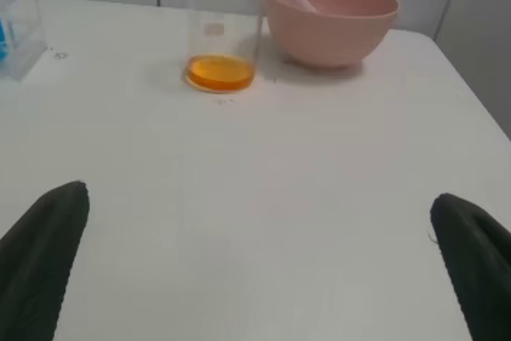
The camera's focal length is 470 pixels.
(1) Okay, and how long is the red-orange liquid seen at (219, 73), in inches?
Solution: approximately 2.8 in
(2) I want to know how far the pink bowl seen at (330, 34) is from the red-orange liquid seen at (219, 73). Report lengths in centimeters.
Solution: approximately 11.9 cm
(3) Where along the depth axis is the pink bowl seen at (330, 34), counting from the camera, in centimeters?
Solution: approximately 46.9 cm
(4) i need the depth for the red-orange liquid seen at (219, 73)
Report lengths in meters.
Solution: approximately 0.475 m
